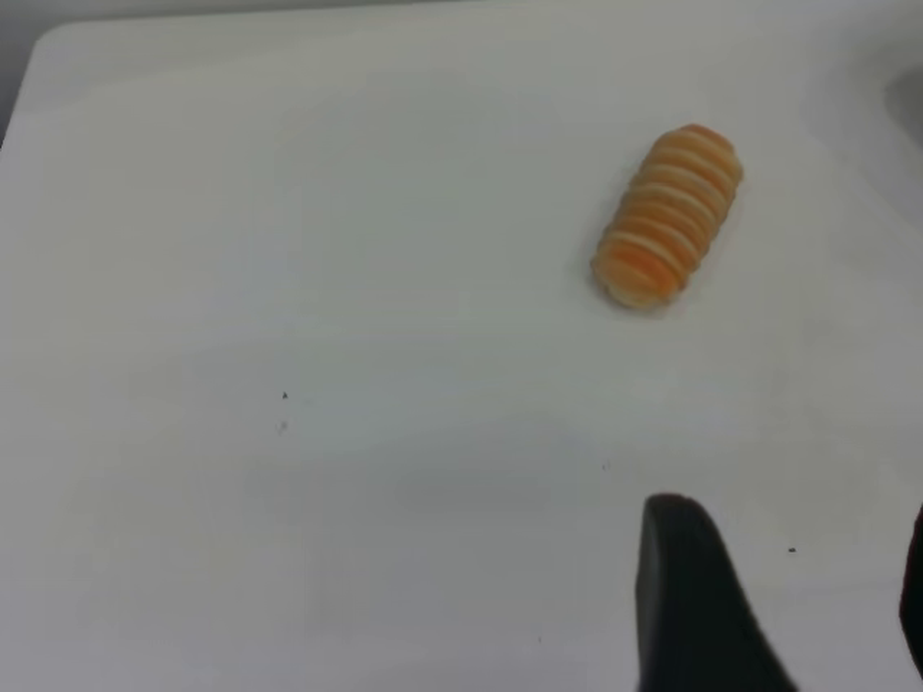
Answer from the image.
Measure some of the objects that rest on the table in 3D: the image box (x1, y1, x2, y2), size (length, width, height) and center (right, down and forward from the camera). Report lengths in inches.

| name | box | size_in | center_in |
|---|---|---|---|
| orange striped bread roll | [591, 124, 743, 309] | [5.2, 2.4, 1.7] | [5.2, -3.1, 22.4] |

